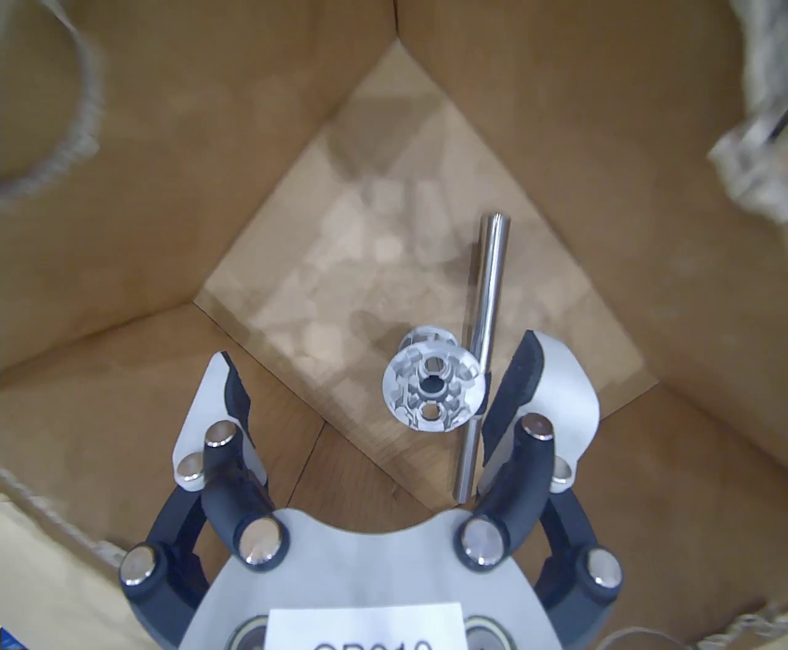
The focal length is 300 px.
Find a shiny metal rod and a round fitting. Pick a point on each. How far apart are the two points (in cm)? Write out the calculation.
Shiny metal rod: at (494, 236), depth ≈ 19.2 cm
Round fitting: at (433, 382), depth ≈ 18.2 cm
Offset in the image plane ≈ 10.2 cm
Depth offset = 19.2 − 18.2 = 1.0 cm
Straight-line distance = √(offset in the image plane² + depth offset²) = √(10.2² + 1.0²) = 10.2 cm
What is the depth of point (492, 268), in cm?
19.9
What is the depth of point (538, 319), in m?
0.22
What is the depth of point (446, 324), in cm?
22.3
